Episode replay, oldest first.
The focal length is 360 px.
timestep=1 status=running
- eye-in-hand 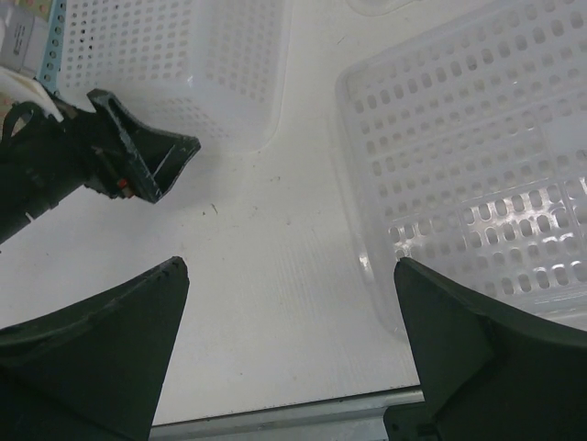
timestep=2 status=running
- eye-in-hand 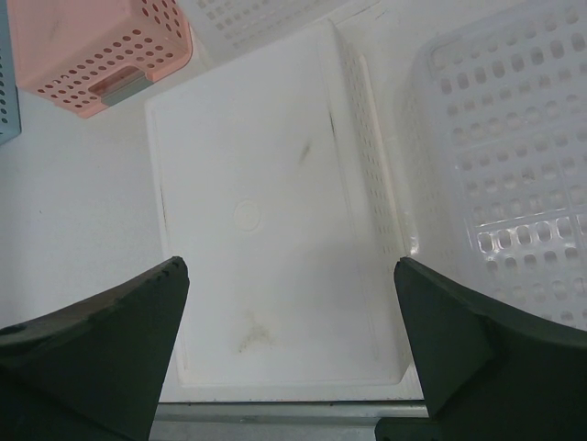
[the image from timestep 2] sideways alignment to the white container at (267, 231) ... left by 2.0 centimetres
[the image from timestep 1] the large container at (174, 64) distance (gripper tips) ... 25.2 centimetres
